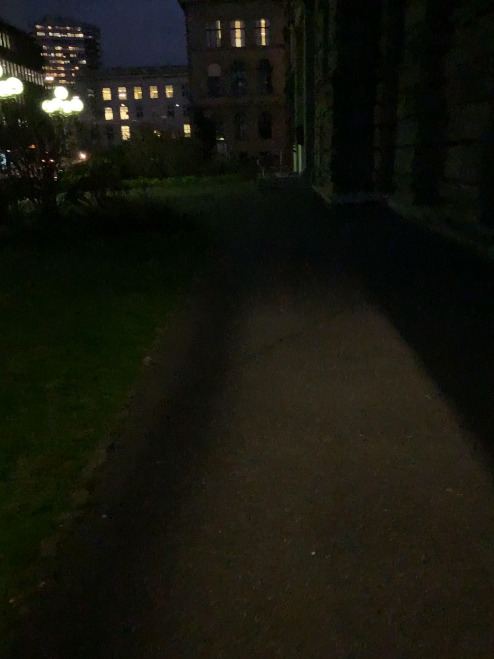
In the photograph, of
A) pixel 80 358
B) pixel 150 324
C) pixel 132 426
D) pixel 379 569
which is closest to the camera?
pixel 379 569

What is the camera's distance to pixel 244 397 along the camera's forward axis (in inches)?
128

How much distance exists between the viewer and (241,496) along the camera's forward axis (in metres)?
2.34

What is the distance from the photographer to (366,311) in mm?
4734

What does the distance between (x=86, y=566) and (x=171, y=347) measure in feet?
7.24

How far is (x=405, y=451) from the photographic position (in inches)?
102

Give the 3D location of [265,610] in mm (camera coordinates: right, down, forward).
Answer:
(58, 894, 1765)

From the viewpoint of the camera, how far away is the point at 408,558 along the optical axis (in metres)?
1.95

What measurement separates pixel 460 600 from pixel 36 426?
2208mm

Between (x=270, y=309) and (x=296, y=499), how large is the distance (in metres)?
2.77

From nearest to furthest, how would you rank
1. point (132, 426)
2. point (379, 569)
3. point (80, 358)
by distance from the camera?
1. point (379, 569)
2. point (132, 426)
3. point (80, 358)

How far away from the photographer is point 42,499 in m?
2.36

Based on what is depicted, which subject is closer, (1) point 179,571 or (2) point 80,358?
(1) point 179,571

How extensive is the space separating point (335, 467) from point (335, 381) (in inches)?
36.9

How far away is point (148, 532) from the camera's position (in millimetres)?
2148

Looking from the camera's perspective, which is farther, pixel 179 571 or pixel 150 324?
pixel 150 324

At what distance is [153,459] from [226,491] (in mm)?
456

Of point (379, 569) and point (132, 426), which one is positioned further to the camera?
point (132, 426)

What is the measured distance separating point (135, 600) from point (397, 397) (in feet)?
6.11

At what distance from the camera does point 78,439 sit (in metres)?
2.85

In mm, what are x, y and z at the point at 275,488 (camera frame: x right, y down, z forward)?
(124, 683, 2376)

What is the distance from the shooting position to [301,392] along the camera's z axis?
10.7 ft

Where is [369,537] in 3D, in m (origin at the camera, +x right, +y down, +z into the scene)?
(0.45, 0.77, 2.06)
